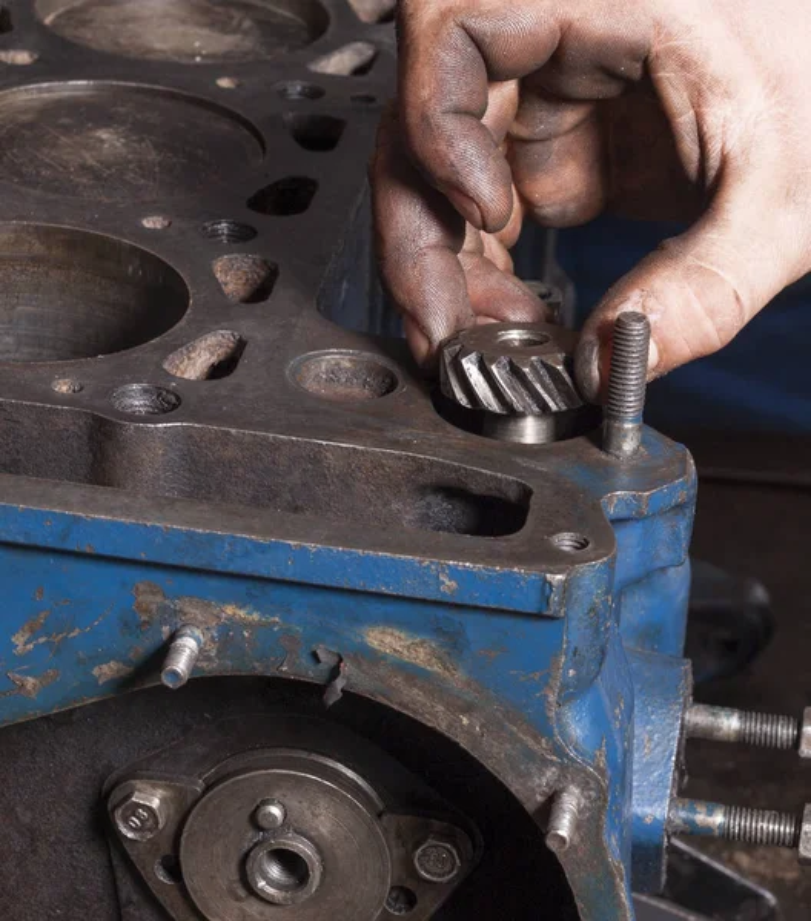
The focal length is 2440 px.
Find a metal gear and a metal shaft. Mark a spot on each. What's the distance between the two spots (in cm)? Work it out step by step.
Metal gear: at (510, 369), depth ≈ 67.2 cm
Metal shaft: at (627, 386), depth ≈ 65.5 cm
Offset across the image ≈ 3.1 cm
Depth offset = 67.2 - 65.5 = 1.7 cm
Total distance = √(offset across the image² + depth offset²) = √(3.1² + 1.7²) = 3.5 cm
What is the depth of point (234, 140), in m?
0.896
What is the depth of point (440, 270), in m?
0.724
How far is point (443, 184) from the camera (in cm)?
71.5
